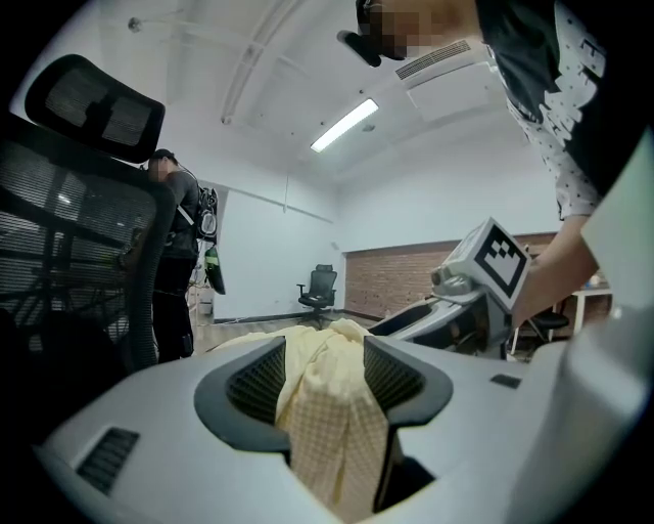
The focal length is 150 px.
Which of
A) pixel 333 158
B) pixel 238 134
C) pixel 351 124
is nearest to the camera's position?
pixel 351 124

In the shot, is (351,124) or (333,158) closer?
(351,124)

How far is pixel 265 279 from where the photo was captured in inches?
103.97

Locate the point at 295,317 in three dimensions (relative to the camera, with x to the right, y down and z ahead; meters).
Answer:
(-0.563, 1.120, 2.938)

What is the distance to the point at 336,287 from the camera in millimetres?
3627

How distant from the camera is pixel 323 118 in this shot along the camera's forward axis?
2.12 m

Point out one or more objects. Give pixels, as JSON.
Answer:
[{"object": "yellow cloth", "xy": [332, 409]}]

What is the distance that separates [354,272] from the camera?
11.551 feet

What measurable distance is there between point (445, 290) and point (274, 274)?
280.9cm

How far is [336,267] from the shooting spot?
3.65 metres

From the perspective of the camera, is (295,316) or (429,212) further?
(295,316)

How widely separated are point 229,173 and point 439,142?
12.153 ft

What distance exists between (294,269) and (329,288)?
2.534ft

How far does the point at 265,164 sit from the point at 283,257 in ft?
6.11

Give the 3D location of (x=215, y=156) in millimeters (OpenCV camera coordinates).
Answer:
(-1854, -1797, 1992)

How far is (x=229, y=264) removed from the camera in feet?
7.48

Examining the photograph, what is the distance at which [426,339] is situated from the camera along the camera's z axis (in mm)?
114

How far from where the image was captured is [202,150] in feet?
6.06
